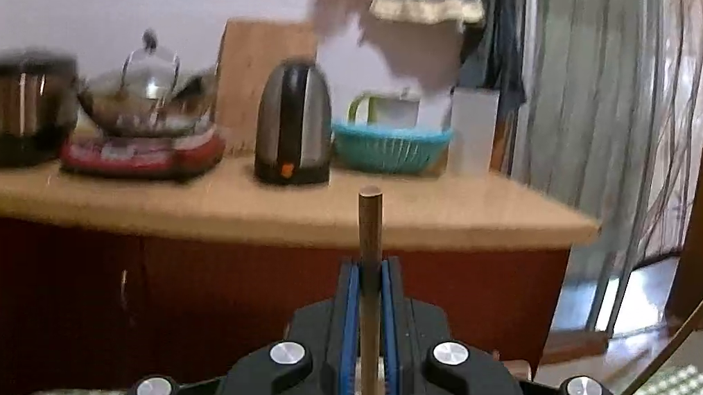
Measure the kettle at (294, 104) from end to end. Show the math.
Actual size ≈ 22.2 cm
Opposite edges: (291, 184), (297, 59)
Size in the image = sqrt((297 - 291)^2 + (184 - 59)^2) = 125 px
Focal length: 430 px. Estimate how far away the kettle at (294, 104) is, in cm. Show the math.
Depth = focal length * actual size / size in the image = 430 * 22.2 / 125 = 76.4 cm
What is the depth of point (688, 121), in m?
1.70
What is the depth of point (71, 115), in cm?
78.0
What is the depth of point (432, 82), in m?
1.19
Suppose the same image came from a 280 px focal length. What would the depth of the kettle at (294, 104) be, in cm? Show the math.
Depth = focal length * actual size / size in the image = 280 * 22.2 / 125 = 49.7 cm
